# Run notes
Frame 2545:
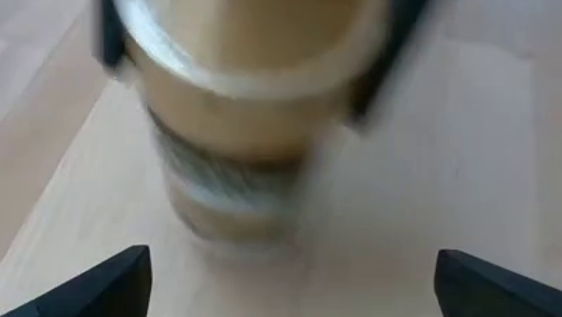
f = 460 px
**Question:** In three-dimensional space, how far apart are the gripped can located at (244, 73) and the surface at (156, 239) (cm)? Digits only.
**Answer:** 13.2

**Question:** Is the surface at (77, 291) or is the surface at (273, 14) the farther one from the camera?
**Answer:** surface at (273, 14)

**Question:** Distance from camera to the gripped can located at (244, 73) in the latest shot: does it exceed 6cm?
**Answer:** Yes.

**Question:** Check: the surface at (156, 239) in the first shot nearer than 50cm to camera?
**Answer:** Yes.

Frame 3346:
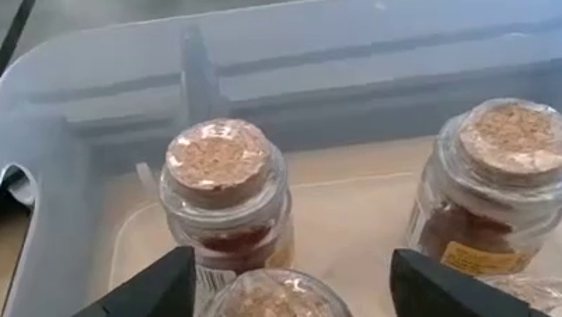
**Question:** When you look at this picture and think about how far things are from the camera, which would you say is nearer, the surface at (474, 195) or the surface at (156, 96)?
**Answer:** surface at (474, 195)

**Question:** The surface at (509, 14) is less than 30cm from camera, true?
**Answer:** Yes.

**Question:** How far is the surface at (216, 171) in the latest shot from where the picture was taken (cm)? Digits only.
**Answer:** 12.6

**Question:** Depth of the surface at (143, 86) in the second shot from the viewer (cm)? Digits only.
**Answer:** 17.4

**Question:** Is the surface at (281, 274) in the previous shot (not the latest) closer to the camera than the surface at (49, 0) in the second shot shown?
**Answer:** Yes.

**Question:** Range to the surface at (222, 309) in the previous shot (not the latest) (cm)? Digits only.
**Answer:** 18.8

